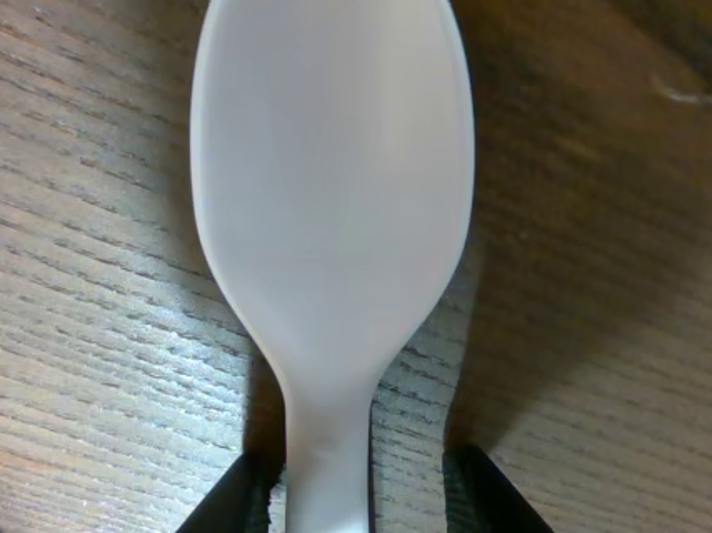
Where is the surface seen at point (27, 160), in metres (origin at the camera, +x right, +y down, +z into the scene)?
(-0.043, -0.014, 0.073)

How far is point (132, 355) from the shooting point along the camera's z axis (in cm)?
8.8

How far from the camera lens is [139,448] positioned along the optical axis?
3.89 inches

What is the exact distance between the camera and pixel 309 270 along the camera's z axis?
7.0 cm

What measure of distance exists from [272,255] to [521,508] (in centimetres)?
4.6

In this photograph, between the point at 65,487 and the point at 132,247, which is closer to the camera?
the point at 132,247

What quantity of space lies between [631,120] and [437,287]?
0.032 meters

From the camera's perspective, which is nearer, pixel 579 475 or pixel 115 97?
pixel 115 97

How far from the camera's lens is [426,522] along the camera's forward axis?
0.344 ft

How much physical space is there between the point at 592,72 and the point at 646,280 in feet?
0.103

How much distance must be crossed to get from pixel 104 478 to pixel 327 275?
6.8 cm

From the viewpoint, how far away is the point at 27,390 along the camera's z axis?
9.3cm

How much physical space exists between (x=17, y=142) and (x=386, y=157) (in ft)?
0.159

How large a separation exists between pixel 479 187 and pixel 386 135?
1.6 cm

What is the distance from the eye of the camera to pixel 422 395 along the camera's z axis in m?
0.089

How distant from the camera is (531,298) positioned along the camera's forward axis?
0.079m

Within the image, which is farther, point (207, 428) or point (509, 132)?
point (207, 428)

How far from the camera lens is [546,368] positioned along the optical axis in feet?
0.280

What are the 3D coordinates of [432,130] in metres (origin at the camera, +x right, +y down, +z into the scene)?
(0.009, -0.016, 0.062)

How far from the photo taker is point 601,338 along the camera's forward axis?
0.082m

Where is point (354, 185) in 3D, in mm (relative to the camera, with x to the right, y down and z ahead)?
(0, -10, 65)
